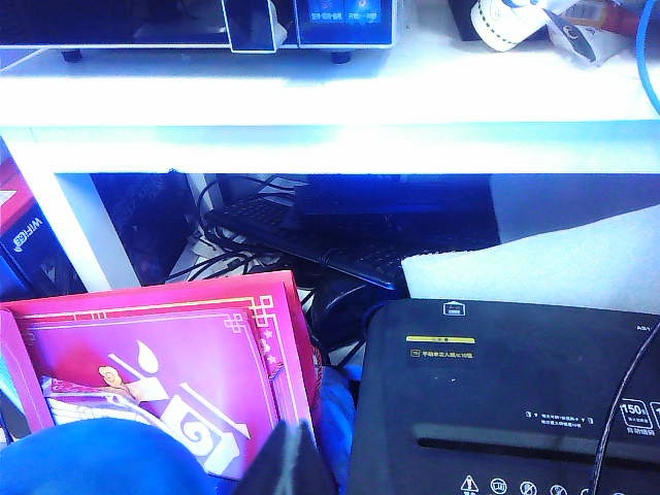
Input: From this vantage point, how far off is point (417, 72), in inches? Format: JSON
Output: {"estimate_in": 15.2}
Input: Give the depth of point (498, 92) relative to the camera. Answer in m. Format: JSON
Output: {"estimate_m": 0.378}
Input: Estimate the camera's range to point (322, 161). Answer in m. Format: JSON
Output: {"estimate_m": 0.452}
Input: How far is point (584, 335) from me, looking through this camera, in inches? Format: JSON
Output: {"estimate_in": 17.8}
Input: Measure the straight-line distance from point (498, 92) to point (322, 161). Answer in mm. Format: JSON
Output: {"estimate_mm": 167}
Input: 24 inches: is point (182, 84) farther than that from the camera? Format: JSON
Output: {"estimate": false}
